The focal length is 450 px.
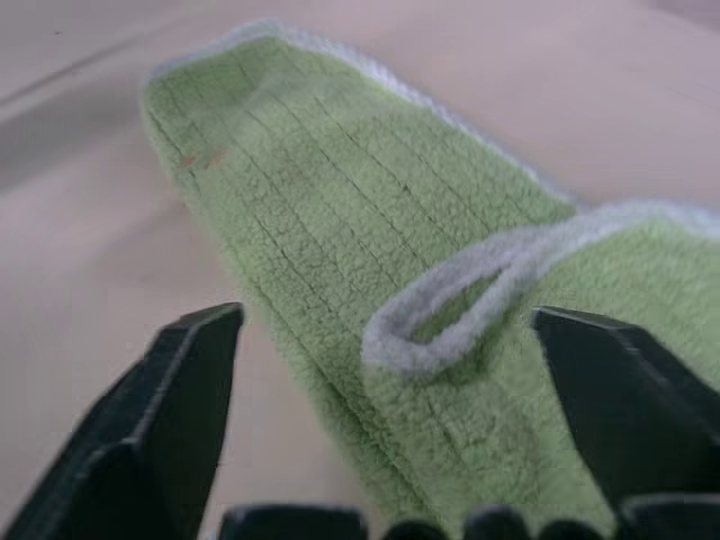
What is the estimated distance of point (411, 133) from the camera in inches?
7.01

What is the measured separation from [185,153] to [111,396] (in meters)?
0.155

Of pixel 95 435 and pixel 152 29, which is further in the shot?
pixel 152 29

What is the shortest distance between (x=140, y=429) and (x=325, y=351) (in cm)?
7.2

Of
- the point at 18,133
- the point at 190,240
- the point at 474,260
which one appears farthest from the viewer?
the point at 18,133

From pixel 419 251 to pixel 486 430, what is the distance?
0.061 m

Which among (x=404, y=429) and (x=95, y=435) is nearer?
(x=95, y=435)

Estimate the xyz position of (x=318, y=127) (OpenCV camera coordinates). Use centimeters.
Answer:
(-1.5, -5.9, 18.5)

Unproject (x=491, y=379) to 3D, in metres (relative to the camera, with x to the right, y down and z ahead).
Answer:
(0.034, 0.028, 0.111)

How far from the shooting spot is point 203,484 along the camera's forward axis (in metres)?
0.073

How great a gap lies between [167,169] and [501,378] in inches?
6.46

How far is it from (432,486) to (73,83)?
0.288m

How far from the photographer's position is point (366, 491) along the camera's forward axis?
0.108m

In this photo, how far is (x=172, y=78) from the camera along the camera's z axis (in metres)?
0.211

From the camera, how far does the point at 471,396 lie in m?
0.107

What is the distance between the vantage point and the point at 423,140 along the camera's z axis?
0.575 ft

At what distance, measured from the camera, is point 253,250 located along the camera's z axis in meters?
0.159

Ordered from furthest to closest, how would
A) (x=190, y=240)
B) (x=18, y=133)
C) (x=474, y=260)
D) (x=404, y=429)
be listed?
(x=18, y=133) → (x=190, y=240) → (x=474, y=260) → (x=404, y=429)

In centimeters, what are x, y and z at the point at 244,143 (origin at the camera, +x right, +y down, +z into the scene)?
(-4.7, -5.4, 18.9)

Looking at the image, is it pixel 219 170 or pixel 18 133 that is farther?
pixel 18 133

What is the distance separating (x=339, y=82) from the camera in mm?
203

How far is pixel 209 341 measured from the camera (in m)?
0.081

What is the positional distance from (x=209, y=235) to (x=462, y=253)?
0.097m
